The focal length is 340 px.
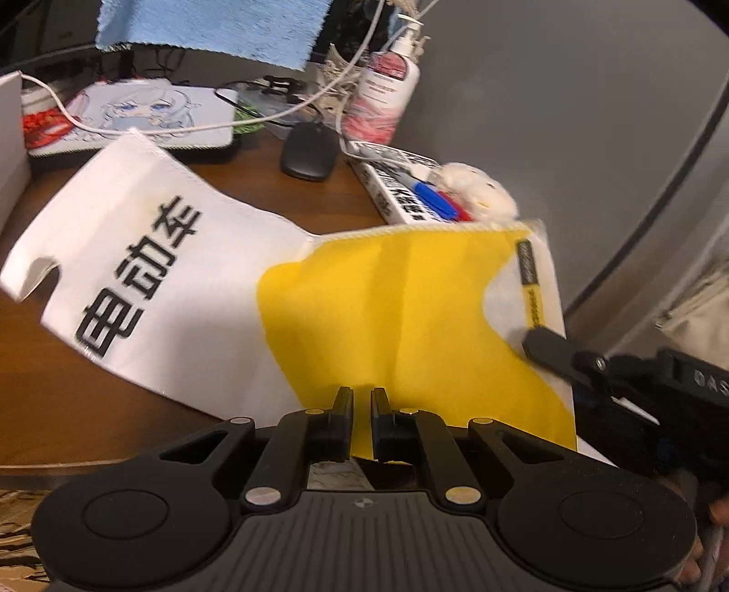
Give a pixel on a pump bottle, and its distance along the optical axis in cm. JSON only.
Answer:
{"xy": [387, 91], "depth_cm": 35.8}

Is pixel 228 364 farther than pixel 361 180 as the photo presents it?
No

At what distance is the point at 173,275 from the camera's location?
0.17 m

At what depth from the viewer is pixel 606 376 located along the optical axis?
0.12m

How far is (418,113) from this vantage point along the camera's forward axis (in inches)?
17.57

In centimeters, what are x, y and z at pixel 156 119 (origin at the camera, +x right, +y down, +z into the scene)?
(-20.4, -19.6, 24.5)

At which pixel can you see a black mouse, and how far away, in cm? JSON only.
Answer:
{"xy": [310, 152], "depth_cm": 31.0}

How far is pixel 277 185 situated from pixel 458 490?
292mm

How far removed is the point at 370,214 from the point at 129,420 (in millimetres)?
259

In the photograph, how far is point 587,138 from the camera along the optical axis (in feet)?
0.80

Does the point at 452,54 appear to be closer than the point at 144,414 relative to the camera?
No

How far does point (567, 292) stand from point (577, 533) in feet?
1.01

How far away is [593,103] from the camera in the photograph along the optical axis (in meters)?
0.23

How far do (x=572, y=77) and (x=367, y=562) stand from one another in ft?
1.33

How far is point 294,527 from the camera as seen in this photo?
0.172 feet

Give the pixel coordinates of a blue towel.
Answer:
(205, 22)

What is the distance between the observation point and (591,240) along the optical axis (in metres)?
0.27

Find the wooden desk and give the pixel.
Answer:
(54, 410)

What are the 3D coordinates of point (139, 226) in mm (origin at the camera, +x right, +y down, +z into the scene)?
(-140, -57, 172)

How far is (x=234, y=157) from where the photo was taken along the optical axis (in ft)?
0.98

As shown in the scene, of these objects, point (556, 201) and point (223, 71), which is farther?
point (223, 71)

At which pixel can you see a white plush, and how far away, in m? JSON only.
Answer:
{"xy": [479, 191], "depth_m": 0.290}

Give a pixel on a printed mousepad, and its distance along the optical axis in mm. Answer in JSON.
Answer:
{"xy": [146, 114], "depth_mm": 245}
